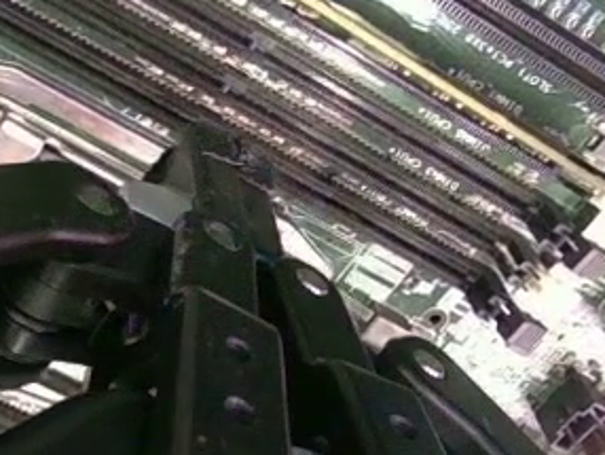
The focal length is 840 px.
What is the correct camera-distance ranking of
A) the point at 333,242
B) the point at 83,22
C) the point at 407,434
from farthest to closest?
the point at 333,242, the point at 83,22, the point at 407,434

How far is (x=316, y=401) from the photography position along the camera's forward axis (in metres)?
0.103

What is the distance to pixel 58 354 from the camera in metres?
0.105

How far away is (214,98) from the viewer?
17.1 centimetres

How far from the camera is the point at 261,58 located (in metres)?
0.166

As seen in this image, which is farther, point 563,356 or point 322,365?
point 563,356

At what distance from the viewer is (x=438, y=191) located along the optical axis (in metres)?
0.186

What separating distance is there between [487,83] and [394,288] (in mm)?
51

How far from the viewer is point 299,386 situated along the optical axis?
107mm

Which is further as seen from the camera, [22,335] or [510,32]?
[510,32]

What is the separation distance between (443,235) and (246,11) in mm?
66

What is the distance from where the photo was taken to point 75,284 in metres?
0.102

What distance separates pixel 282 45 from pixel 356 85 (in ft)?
0.058

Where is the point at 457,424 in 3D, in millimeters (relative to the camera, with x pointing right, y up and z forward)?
(20, -25, 113)

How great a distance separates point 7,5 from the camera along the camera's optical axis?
6.20 inches

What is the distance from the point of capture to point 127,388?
0.093m

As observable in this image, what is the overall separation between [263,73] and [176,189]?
0.041m

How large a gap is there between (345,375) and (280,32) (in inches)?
3.37

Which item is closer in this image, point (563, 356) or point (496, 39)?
point (496, 39)

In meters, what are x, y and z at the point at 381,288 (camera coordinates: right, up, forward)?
(0.017, -0.014, 0.199)

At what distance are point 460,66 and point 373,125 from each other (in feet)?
0.067

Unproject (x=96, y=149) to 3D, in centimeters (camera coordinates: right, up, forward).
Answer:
(-4.3, 1.7, 17.3)

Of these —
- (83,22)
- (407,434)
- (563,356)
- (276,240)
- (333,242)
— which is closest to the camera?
(407,434)
